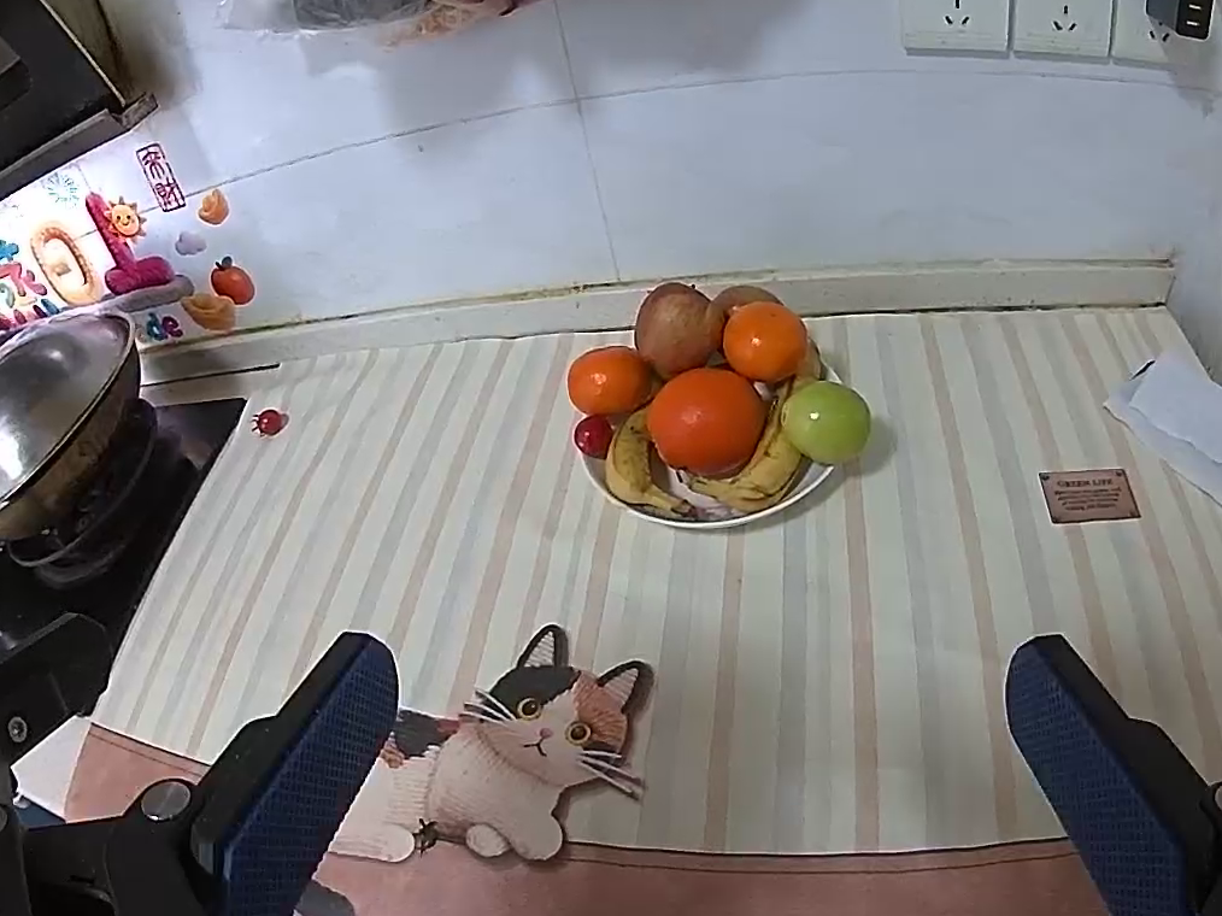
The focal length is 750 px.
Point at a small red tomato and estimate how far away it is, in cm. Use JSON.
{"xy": [269, 423], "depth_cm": 68.5}
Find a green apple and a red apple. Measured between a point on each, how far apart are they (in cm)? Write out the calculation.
Green apple: pixel (827, 421), depth ≈ 49.0 cm
Red apple: pixel (677, 329), depth ≈ 52.1 cm
Offset in the image plane ≈ 11.8 cm
Depth offset = 52.1 - 49.0 = 3.1 cm
Total distance = √(offset in the image plane² + depth offset²) = √(11.8² + 3.1²) = 12.2 cm
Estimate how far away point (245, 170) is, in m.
0.612
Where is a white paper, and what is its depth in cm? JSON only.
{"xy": [1199, 423], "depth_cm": 50.3}
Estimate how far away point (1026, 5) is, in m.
0.461
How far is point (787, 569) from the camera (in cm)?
49.5
